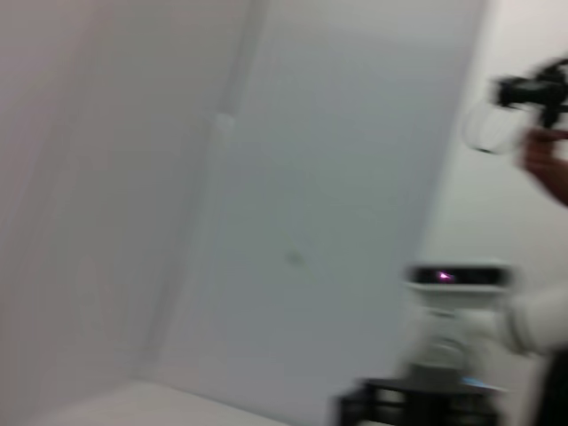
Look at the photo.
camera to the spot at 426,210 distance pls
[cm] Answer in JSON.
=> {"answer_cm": 88.2}
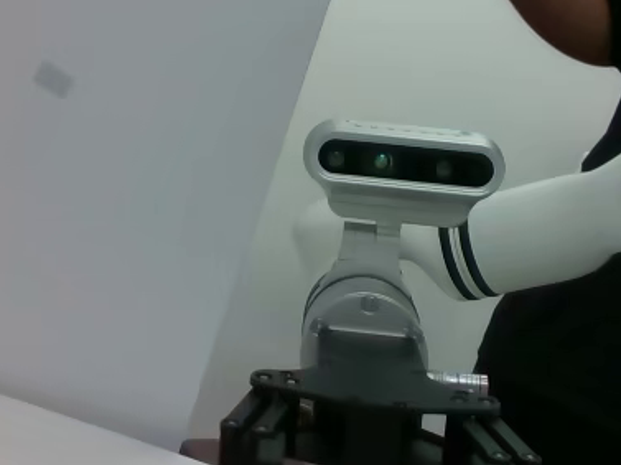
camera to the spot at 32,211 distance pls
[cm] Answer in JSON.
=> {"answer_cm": 85.1}
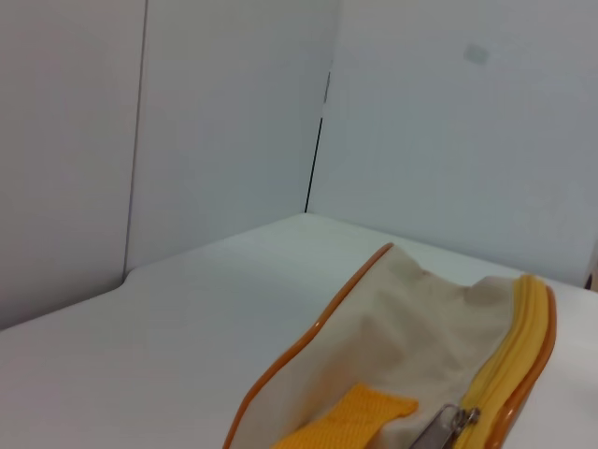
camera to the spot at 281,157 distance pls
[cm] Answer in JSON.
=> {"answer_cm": 78.2}
